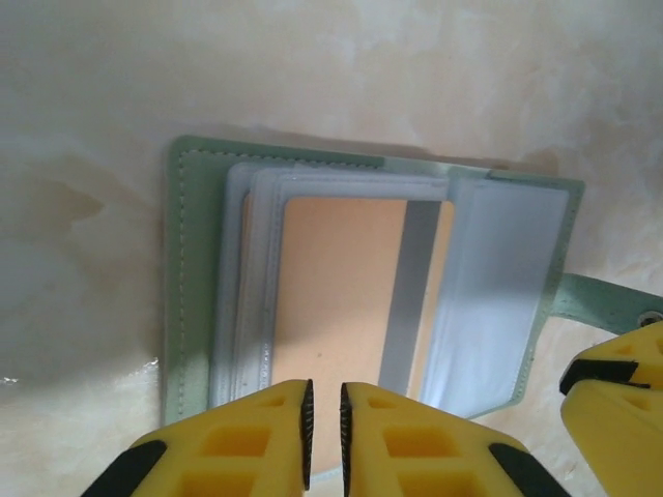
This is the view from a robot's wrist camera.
> Estimate depth: the tan-gold credit card at 332,290.
Maybe 4.4 inches.
> Which of the two, pixel 445,386 or pixel 346,375, is further from the camera?
That would be pixel 445,386.
> If you measured straight from pixel 555,396 to the tan-gold credit card at 332,290 with a ruler, what would you get?
6.9 inches
